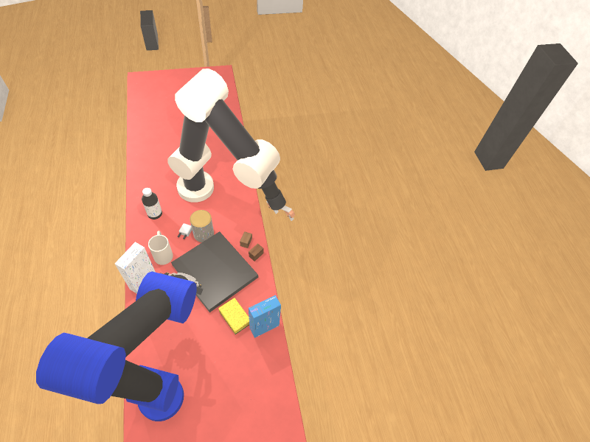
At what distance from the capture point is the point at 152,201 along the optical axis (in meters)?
1.528

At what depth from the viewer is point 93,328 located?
211.2cm

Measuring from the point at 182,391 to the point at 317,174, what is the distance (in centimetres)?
177.6

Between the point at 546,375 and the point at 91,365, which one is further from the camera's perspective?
the point at 546,375

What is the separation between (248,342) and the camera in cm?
137.0

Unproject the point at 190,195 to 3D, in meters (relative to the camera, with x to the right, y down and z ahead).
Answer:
(-0.399, -0.097, 1.638)

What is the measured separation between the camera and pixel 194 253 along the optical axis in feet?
4.964

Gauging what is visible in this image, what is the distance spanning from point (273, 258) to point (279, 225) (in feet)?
0.721

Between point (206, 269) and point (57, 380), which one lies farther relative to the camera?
point (206, 269)

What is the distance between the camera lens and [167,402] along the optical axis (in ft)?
3.733

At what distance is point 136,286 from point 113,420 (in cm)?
87.1

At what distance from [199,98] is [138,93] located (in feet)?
3.136

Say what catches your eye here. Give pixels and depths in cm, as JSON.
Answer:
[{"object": "mug", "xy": [159, 244], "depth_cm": 151.0}, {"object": "sponge", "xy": [234, 315], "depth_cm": 138.6}, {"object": "box", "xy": [216, 270], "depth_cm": 148.0}]

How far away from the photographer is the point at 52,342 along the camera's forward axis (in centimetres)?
72.6

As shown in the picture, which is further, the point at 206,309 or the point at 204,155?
the point at 204,155

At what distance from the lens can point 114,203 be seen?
8.308 feet

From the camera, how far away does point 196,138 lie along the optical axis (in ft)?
4.529

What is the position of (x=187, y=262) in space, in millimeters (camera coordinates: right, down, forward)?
(-373, 145, 1490)
